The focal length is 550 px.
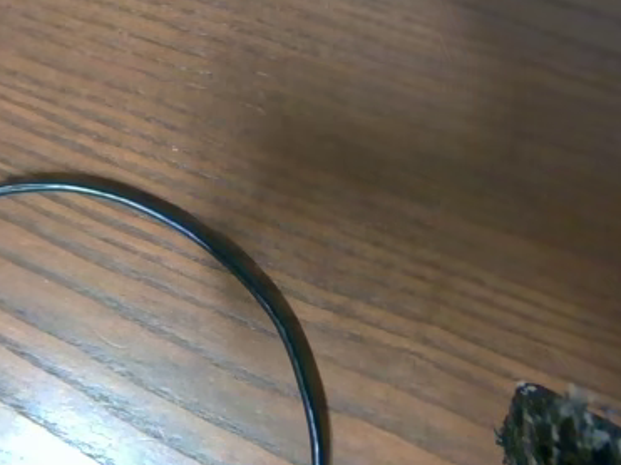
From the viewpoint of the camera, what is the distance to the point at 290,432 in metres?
0.181

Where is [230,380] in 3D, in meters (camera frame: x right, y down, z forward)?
(-0.027, 0.050, 0.181)

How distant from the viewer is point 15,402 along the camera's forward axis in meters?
0.173

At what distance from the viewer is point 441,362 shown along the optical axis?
18.9cm

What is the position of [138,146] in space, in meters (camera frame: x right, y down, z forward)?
(-0.061, -0.030, 0.185)

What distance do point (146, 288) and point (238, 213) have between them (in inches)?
1.62

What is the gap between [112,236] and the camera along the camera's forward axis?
0.595 ft

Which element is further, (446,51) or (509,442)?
(446,51)

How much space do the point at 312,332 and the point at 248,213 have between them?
0.150 feet

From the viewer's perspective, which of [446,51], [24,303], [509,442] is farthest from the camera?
[446,51]

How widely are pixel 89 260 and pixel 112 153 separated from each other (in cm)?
3.9

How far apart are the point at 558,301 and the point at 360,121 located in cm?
8.9

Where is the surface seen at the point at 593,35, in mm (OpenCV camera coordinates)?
(94, -66, 204)

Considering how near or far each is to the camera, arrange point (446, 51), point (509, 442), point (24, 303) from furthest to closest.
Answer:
point (446, 51) → point (24, 303) → point (509, 442)

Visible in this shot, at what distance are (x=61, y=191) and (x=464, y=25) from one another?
15.1 cm

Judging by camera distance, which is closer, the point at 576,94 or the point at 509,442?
the point at 509,442

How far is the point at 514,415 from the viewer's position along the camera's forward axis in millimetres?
96

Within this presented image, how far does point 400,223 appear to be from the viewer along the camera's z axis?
0.628ft

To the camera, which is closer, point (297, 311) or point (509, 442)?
point (509, 442)

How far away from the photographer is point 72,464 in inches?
6.80

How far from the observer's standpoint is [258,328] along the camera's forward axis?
183 millimetres

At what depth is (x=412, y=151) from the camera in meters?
0.194
